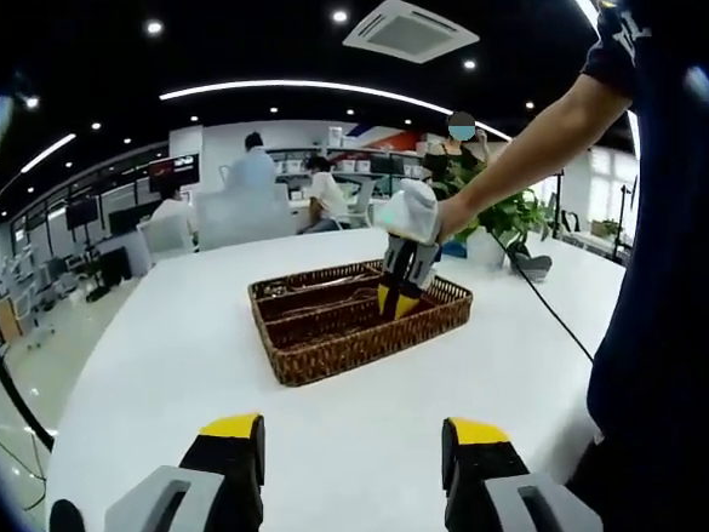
Measured from the camera, the spot at (261, 182) is 86.7 inches away.
From the viewpoint of this photo, the spot at (306, 462) is 7.2 inches away.
As the crow flies, the spot at (261, 182) to the spot at (558, 290) is 92.4 inches.
Measured from the camera, the closer of the spot at (495, 332) and the spot at (558, 290) is the spot at (495, 332).
The Euclidean distance from the spot at (245, 389) to the spot at (495, 332) measures 15.7 inches.
The spot at (245, 389) is at a depth of 10.7 inches.
The distance between the lens and the spot at (393, 324) is 12.9 inches.
